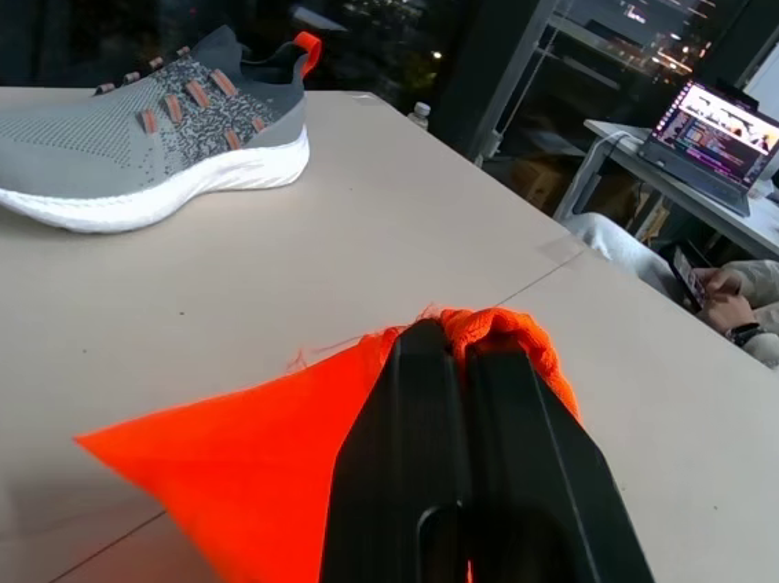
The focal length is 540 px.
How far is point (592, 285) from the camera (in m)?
0.57
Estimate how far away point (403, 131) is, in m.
0.72
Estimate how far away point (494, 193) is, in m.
0.67
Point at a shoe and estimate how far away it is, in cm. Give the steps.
Position in the image: (134, 135)
Endpoints: (132, 84), (170, 213)
Size in pixels = sqrt((170 - 132)^2 + (213 - 84)^2) = 134 px
True size: about 8.5 cm
Depth = focal length * true size / size in pixels = 540 * 8.5 / 134 = 34.3 cm
